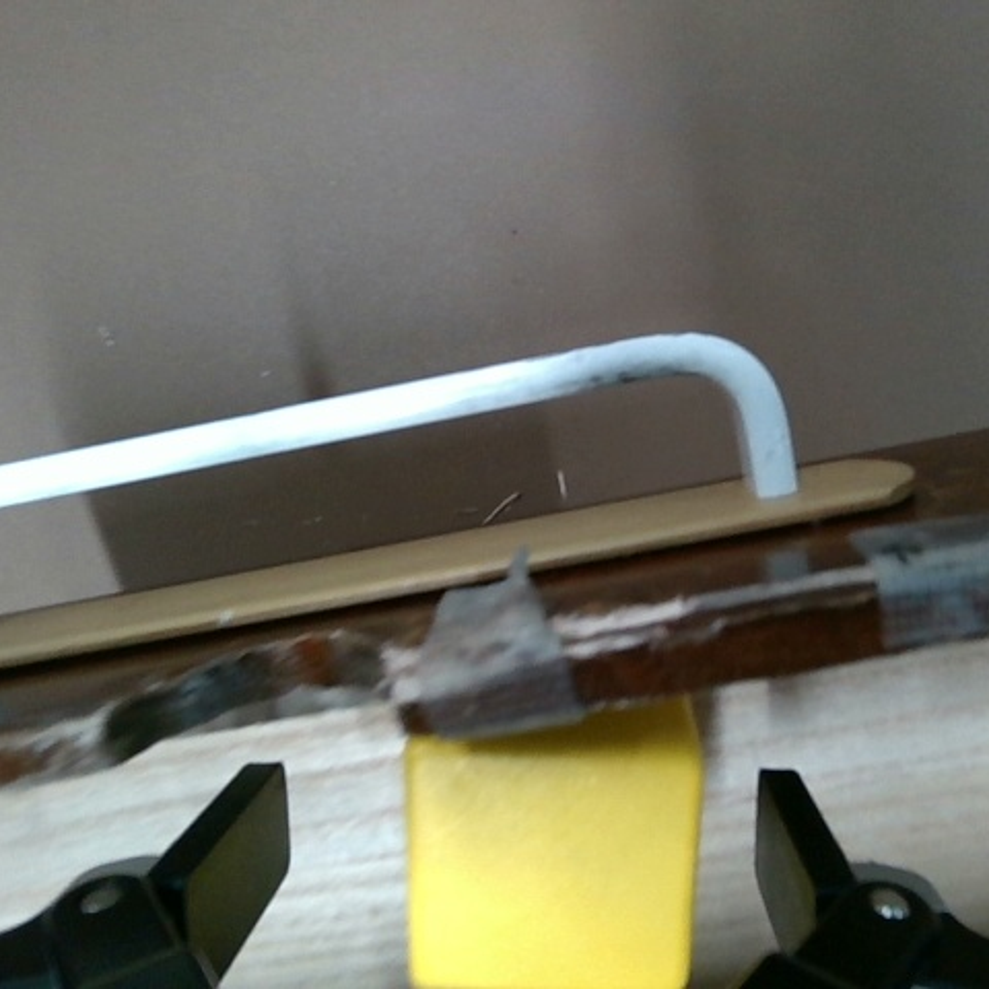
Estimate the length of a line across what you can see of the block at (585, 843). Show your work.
True span ~ 5.5 cm
Edge pixels: (406, 843), (697, 843)
Apparent span = 697 - 406 = 291 px
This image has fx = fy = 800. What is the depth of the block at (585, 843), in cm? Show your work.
Distance = focal length * true span / apparent span = 800 * 5.5 / 291 = 15.1 cm
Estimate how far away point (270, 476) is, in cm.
29.0
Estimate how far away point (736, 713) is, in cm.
21.4
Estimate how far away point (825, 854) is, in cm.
11.7
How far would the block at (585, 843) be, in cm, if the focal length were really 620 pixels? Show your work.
Distance = focal length * true span / apparent span = 620 * 5.5 / 291 = 11.7 cm
